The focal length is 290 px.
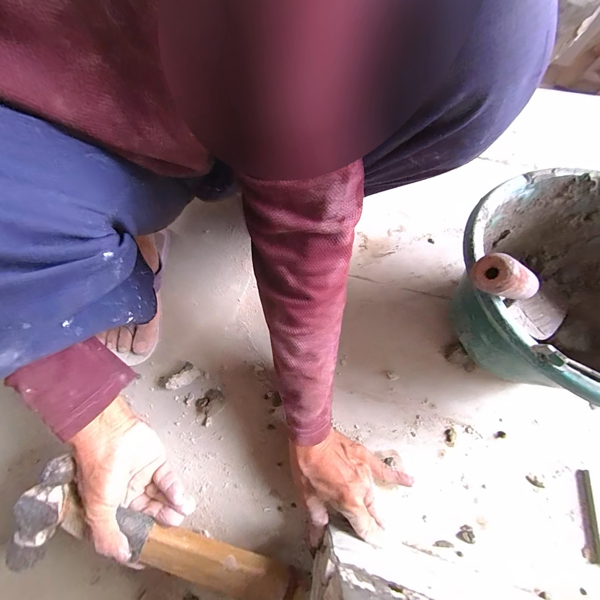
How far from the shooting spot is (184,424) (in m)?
0.396

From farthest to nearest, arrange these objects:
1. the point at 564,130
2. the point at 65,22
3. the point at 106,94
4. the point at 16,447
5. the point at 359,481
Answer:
the point at 564,130 > the point at 16,447 > the point at 359,481 > the point at 106,94 > the point at 65,22

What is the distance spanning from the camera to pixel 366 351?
0.437 meters

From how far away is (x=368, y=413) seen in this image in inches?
15.65

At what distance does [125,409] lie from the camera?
0.317 meters

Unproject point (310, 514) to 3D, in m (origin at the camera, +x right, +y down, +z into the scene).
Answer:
(0.012, 0.236, 0.316)

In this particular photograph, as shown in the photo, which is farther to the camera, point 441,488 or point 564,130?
point 564,130

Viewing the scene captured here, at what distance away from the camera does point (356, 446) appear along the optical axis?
13.34 inches

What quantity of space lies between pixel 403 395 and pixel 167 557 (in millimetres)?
327

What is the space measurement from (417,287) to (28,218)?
1.553ft

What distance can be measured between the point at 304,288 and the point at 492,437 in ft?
1.138

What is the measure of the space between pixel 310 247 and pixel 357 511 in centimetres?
27.2

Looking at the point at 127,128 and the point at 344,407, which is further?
the point at 344,407

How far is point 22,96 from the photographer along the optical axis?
151mm

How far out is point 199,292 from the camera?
18.79 inches

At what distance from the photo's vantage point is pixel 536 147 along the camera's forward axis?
1091 millimetres

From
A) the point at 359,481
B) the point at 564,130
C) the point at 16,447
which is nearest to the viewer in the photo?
the point at 359,481

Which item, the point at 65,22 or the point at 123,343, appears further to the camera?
the point at 123,343

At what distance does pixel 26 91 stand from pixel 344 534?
43.6 cm

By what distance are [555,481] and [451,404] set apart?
14.3cm

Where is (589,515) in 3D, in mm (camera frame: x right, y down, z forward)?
(348, 259, 344)

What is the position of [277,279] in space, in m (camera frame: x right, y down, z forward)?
(-0.020, -0.018, 0.254)

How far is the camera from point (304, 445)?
0.315 meters
